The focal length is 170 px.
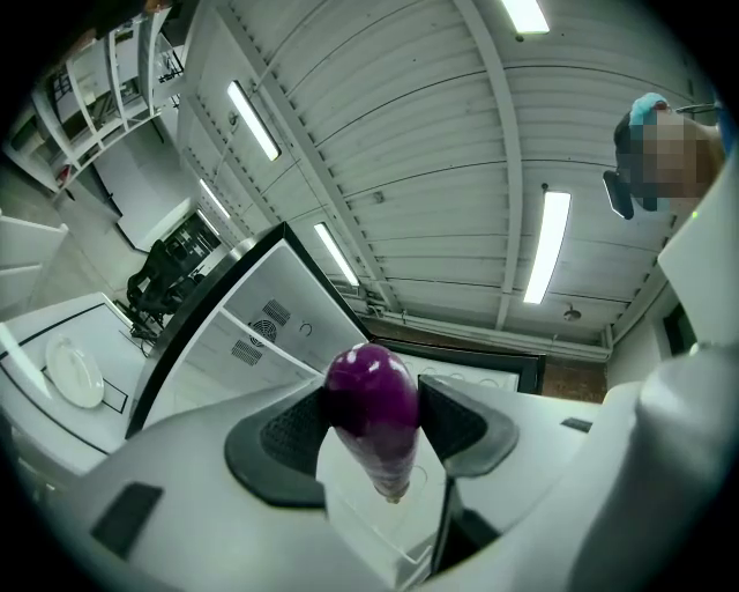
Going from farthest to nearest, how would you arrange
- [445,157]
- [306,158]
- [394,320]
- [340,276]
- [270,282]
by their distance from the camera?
[340,276]
[394,320]
[306,158]
[445,157]
[270,282]

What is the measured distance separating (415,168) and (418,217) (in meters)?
0.565

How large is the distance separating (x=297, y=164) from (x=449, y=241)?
2242 millimetres

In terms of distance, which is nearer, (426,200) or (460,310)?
(426,200)

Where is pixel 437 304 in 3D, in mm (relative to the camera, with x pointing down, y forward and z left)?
(199, 2980, -1161)

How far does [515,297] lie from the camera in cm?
190.8

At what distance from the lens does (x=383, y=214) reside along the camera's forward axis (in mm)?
2086

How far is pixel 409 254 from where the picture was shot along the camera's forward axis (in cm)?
241.5

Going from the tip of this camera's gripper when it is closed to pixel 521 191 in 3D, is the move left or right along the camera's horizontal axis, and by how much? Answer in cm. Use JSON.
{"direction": "right", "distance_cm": 115.4}

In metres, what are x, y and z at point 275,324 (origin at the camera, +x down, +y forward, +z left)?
(0.093, 0.482, 0.287)

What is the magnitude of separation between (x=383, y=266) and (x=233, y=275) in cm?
272.9

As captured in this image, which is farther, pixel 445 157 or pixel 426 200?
pixel 426 200

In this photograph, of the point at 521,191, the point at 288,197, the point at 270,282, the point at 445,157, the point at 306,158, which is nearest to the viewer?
the point at 270,282

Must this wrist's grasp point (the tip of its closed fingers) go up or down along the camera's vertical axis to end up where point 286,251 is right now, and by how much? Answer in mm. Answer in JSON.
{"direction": "up", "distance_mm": 130}

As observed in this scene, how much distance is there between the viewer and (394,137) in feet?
4.247

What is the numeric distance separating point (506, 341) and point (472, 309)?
0.734 metres

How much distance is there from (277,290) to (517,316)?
9.852 ft

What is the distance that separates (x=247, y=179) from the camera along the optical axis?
2.593 metres

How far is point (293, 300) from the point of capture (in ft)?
1.681

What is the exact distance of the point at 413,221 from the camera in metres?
1.961

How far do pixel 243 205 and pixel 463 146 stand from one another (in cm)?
445.2

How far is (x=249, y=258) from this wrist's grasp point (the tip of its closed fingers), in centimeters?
26.2

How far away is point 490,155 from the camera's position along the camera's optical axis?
1051mm

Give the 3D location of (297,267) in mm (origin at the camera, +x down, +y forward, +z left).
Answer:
(-52, 332, 148)

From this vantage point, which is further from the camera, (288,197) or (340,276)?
(340,276)

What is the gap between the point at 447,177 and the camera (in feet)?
4.564

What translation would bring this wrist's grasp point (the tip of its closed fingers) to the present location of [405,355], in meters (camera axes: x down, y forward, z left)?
(0.099, 0.300, -0.076)
